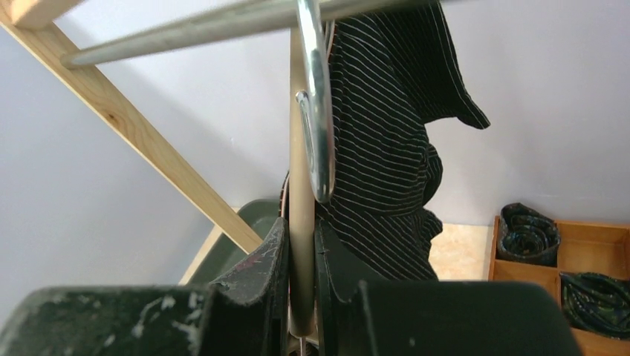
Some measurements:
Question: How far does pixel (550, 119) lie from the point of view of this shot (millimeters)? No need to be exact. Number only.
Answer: 407

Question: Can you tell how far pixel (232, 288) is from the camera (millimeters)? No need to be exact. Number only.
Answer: 72

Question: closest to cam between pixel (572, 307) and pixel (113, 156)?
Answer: pixel (572, 307)

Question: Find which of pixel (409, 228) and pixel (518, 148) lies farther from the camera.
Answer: pixel (518, 148)

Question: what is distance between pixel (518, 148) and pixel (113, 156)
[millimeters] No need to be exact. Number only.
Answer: 829

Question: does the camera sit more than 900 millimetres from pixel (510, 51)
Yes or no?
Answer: no

